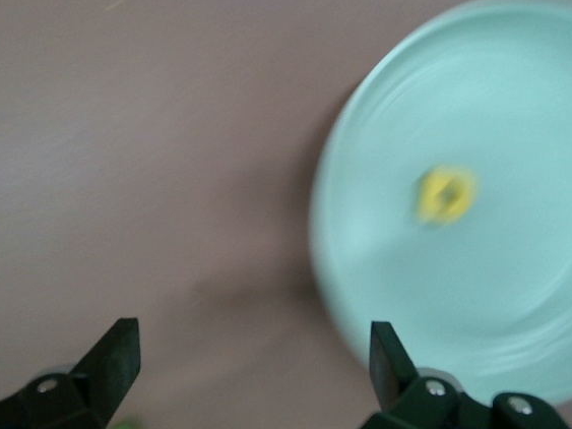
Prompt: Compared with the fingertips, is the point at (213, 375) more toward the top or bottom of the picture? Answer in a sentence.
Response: The point at (213, 375) is nearer the bottom of the picture than the fingertips.

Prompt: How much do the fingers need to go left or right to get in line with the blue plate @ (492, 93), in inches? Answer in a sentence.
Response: The left-right offset of the blue plate @ (492, 93) with respect to the end effector is 4.7 inches right.

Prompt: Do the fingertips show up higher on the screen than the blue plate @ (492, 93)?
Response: No.

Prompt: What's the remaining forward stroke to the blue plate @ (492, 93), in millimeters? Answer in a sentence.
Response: Moving straight along its axis, the tool tip reaches the level of the blue plate @ (492, 93) after 51 millimeters.

